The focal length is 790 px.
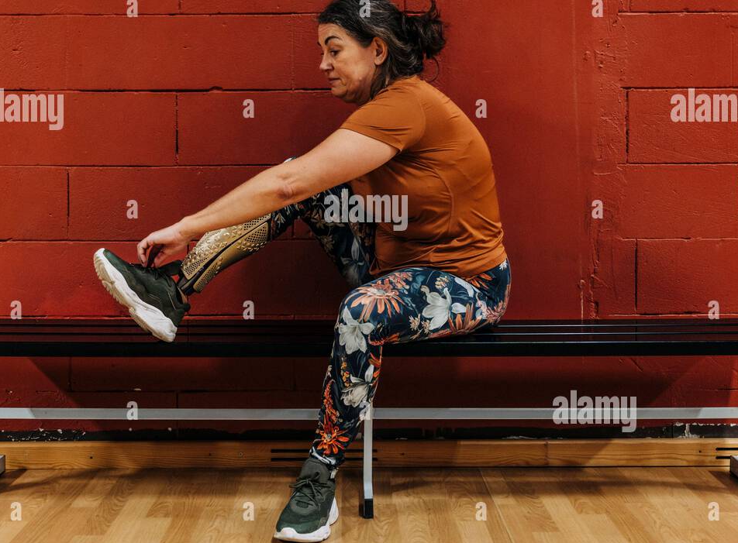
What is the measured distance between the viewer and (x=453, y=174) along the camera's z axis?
211cm

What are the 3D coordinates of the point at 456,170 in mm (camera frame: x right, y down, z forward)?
(232, -268, 2107)

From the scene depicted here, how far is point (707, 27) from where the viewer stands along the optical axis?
8.22 feet

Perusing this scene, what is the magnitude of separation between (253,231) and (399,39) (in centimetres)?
66

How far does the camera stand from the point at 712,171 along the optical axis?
2542 mm

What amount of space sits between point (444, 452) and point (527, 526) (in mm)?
518

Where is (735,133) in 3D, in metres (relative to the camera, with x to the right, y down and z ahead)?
(1.17, -0.44, 2.53)

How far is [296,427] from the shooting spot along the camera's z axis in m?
2.58

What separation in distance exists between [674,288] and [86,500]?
6.27 feet

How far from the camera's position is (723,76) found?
99.2 inches

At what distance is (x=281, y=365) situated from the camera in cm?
259

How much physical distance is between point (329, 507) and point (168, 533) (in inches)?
16.4

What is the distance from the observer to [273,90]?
250 centimetres

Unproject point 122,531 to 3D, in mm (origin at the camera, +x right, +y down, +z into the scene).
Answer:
(-633, 667, 2057)

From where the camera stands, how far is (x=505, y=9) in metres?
2.49

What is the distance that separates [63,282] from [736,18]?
2.30 metres

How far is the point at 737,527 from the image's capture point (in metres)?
2.09

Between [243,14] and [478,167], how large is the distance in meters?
0.93
